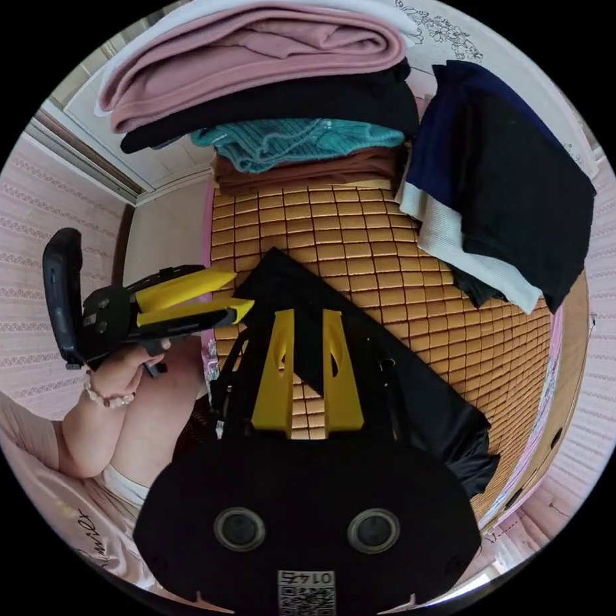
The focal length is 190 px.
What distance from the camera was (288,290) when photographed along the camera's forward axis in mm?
284

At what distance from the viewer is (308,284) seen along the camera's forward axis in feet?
0.937

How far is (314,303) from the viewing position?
0.931 feet

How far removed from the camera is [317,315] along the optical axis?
28.2 centimetres

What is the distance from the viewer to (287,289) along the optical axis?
0.284 meters

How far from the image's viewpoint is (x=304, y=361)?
27.9cm

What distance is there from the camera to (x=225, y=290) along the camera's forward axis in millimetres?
284

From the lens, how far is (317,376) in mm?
276
